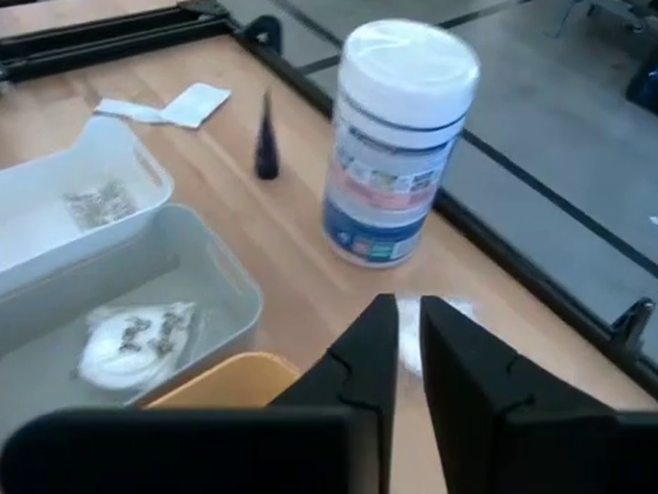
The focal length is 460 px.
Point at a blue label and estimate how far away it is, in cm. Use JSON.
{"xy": [381, 245], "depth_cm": 43.8}
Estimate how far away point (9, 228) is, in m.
0.424
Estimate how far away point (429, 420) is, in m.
0.380
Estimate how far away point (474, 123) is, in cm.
215.6
